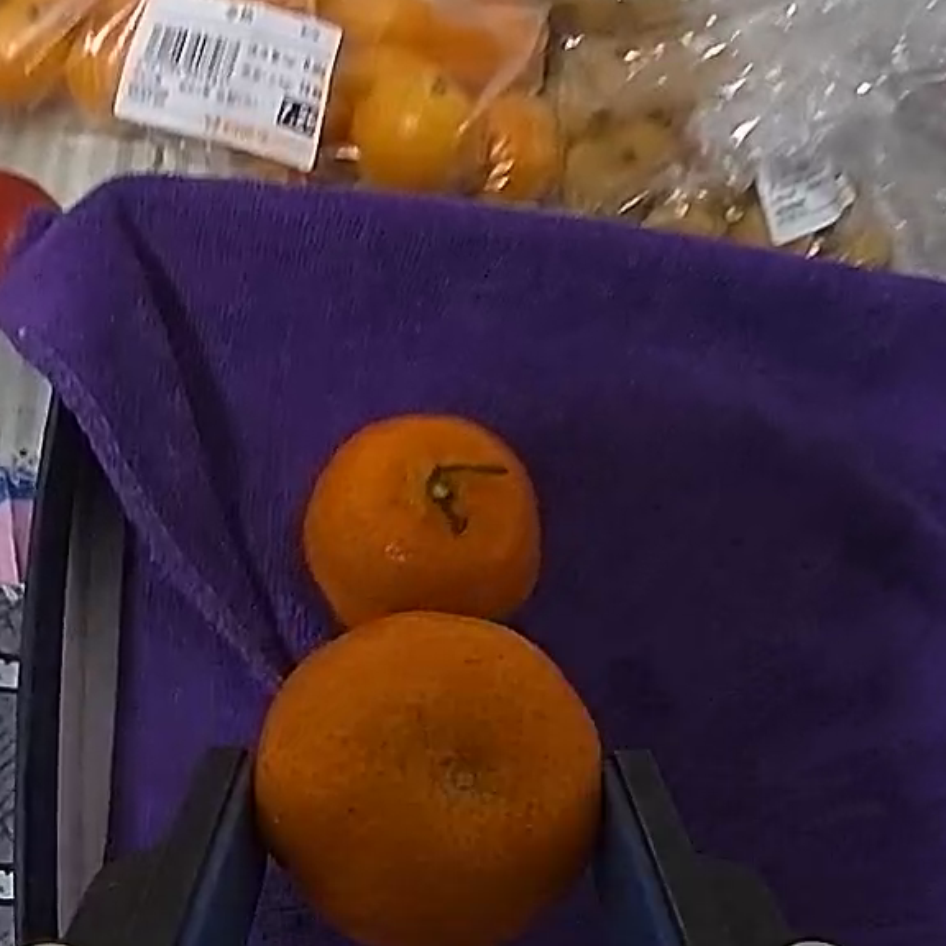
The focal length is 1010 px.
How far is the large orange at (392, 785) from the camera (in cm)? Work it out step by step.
Actual span ≈ 3.7 cm
Edges: (255, 785), (598, 785)
Apparent span = 598 - 255 = 343 px
Depth = focal length · actual span / apparent span = 1010 · 3.7 / 343 = 10.9 cm
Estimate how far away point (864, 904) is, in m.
0.187
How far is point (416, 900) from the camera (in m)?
0.101
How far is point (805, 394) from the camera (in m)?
0.243
